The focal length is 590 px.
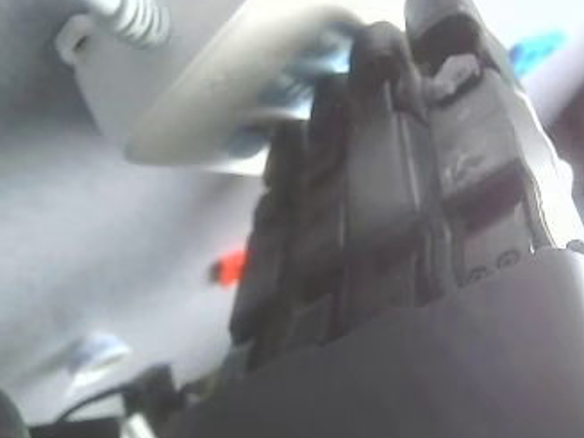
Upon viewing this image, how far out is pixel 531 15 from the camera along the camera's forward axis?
0.365 metres

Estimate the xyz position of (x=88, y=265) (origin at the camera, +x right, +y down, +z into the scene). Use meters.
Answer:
(-0.101, 0.023, 0.286)

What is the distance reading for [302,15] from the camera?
0.146 m

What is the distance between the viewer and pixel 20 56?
15.1 cm

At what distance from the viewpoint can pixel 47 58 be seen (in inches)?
6.17

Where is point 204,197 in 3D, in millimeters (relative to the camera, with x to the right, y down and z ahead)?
(-45, -11, 302)

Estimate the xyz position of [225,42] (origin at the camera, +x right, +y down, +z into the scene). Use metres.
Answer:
(-0.016, -0.042, 0.142)

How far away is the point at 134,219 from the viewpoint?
0.903 ft

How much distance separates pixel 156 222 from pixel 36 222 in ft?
0.245

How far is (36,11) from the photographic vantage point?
0.465 ft

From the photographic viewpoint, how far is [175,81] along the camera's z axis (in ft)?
0.472

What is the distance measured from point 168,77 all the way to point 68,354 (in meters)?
0.301

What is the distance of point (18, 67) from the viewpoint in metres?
0.153

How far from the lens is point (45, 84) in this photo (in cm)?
16.5
